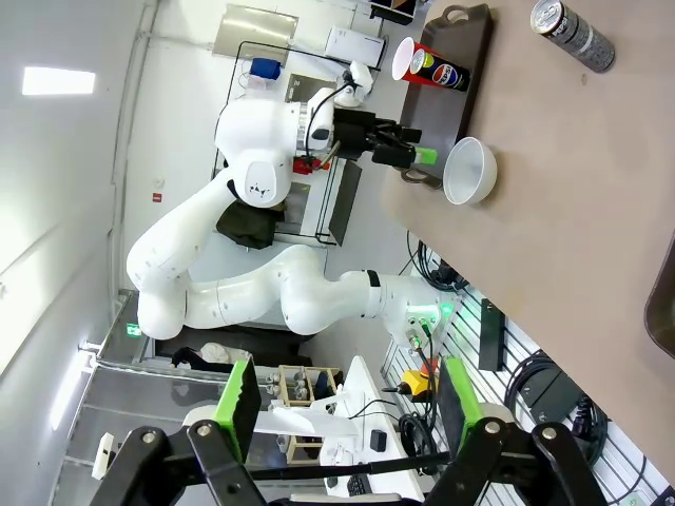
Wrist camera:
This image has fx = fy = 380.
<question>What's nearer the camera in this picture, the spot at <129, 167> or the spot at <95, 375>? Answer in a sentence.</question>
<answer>The spot at <129, 167> and the spot at <95, 375> differ in depth, and the closer of them is the spot at <95, 375>.</answer>
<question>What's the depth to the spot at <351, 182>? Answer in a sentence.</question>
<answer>The depth of the spot at <351, 182> is 4.02 meters.</answer>
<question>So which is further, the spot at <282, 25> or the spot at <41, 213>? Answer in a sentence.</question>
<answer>Of the spot at <282, 25> and the spot at <41, 213>, the more remote from the camera is the spot at <282, 25>.</answer>
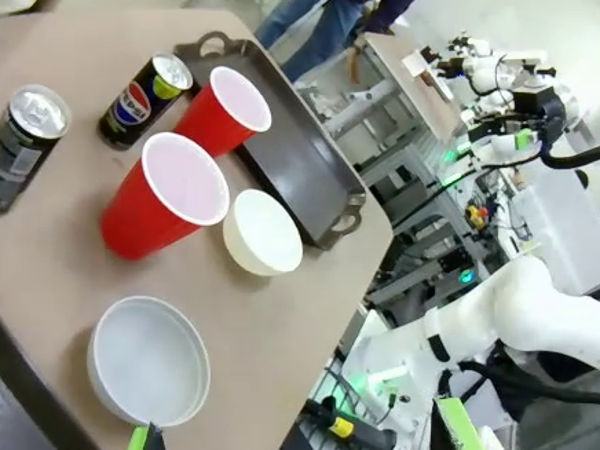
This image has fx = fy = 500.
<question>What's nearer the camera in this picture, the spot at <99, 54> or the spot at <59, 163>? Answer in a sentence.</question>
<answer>The spot at <99, 54> and the spot at <59, 163> differ in depth, and the closer of them is the spot at <59, 163>.</answer>
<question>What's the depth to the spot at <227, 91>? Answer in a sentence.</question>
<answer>The depth of the spot at <227, 91> is 0.57 meters.</answer>
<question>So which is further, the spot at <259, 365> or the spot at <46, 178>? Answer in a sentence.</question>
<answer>Of the spot at <259, 365> and the spot at <46, 178>, the more remote from the camera is the spot at <259, 365>.</answer>
